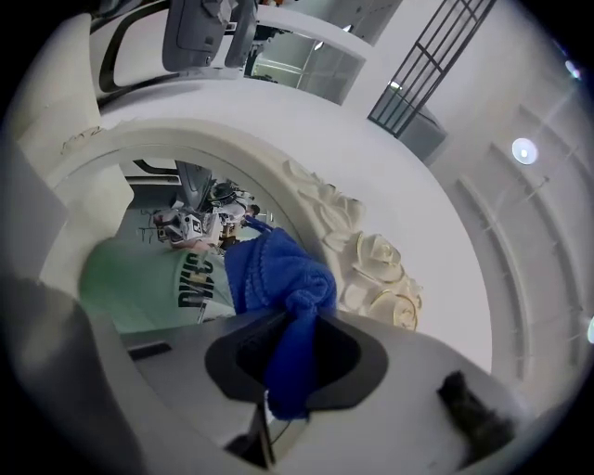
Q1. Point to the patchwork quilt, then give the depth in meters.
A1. The camera can't see the patchwork quilt from here.

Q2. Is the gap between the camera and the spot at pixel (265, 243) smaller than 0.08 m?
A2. no

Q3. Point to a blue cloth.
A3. (277, 266)

